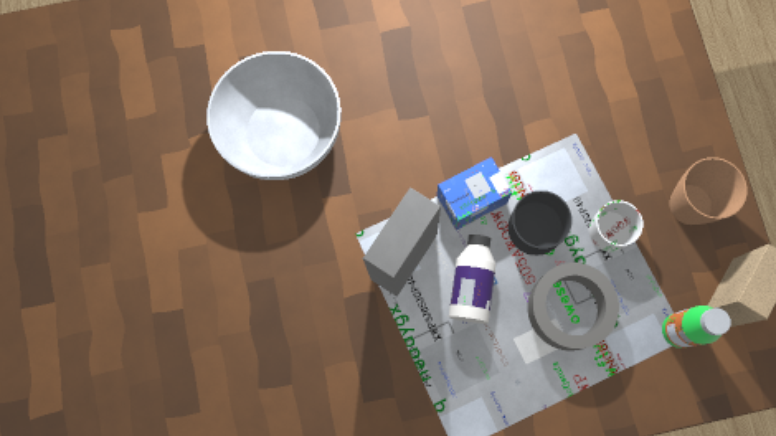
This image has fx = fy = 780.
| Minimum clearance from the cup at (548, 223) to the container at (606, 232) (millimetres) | 32 millimetres |
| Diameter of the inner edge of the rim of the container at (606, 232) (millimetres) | 56 millimetres |
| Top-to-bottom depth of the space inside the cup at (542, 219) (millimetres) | 54 millimetres |
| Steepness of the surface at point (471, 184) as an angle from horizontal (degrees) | 0° |
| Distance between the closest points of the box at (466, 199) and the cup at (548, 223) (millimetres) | 13 millimetres |
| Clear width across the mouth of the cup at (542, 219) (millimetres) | 72 millimetres |
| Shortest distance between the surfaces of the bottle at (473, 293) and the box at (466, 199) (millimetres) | 17 millimetres |
